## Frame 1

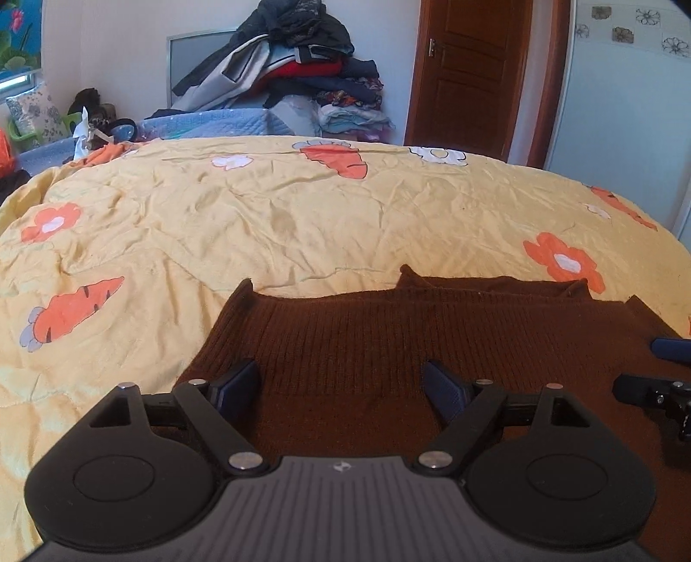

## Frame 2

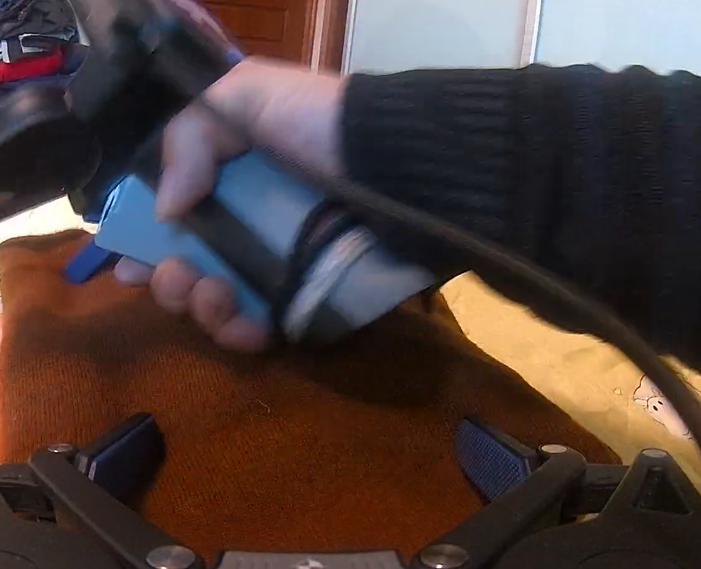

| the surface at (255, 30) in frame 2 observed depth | 231 centimeters |
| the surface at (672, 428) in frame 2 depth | 21 centimeters |
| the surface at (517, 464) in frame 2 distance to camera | 10 centimeters |
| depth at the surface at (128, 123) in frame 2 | 14 centimeters |
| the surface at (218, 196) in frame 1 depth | 30 centimeters |
